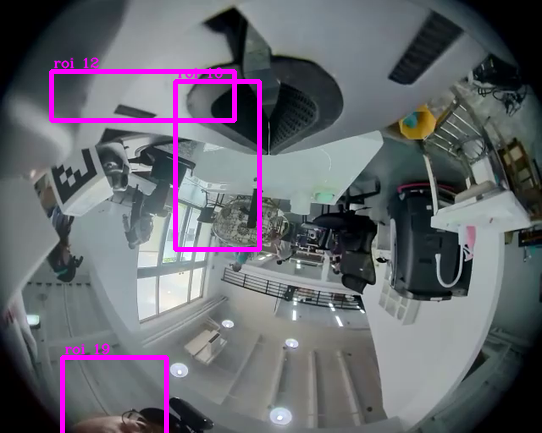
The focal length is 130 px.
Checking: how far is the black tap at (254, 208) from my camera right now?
55.7 cm

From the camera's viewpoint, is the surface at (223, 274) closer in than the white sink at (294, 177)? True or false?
false

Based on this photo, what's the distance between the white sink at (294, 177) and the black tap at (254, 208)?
23.4 cm

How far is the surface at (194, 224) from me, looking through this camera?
471.6 cm

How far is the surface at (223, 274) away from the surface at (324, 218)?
652.6 cm

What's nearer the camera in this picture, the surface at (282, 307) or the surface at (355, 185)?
the surface at (355, 185)

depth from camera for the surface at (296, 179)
41.2 cm

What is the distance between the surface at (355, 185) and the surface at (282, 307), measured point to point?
593.3 cm

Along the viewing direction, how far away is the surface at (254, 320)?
483.7 cm

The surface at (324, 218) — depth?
115.8 cm

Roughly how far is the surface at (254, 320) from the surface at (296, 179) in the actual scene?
661.7 cm

